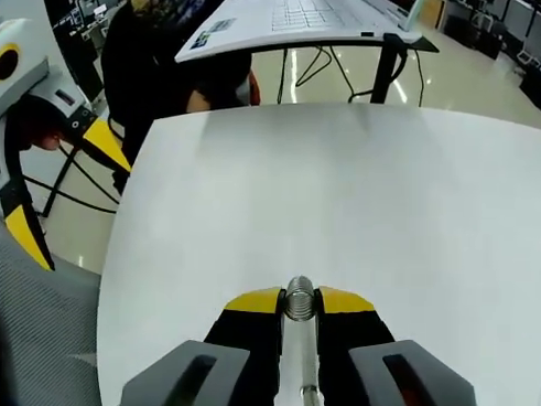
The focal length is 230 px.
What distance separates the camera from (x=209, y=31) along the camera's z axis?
218 mm

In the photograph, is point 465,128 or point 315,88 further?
point 315,88

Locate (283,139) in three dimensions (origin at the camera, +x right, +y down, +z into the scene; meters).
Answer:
(0.017, -0.082, 0.295)

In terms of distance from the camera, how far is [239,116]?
1.081ft

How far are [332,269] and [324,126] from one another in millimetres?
194

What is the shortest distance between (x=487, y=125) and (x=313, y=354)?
0.487 meters

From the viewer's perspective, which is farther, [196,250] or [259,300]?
[196,250]

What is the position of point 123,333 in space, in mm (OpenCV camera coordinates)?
(-161, 142, 186)

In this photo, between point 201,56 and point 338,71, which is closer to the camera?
point 201,56

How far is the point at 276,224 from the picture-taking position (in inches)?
9.31

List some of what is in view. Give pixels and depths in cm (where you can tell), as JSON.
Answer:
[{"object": "person", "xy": [170, 41]}, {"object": "small spring", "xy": [299, 297], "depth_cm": 11.5}]

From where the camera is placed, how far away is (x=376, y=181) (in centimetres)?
24.9

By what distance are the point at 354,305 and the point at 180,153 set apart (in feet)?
0.953

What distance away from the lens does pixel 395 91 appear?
1.572m

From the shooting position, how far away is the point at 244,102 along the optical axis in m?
0.731

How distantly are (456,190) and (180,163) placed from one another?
1.201ft

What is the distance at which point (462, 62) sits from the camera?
194.0cm

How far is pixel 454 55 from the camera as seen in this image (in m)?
2.042
